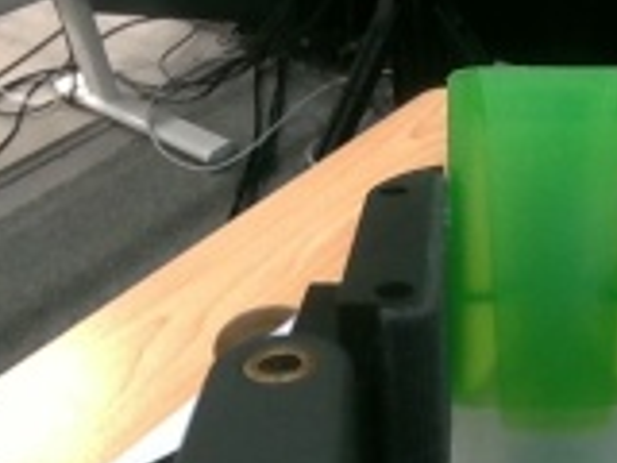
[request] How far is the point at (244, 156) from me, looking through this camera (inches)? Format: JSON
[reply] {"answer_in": 66.4}
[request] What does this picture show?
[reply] A blurry close-up shows black gripper parts and a translucent green object by a light wooden tabletop, with cables and a metal furniture leg on the grey floor behind.
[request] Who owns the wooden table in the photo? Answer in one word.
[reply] Unknown
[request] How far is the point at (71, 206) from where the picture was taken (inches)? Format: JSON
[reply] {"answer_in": 64.3}
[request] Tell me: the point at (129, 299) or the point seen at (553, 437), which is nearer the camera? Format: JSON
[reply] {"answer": "point seen at (553, 437)"}
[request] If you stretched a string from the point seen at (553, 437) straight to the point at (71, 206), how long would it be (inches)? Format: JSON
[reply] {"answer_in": 63.2}
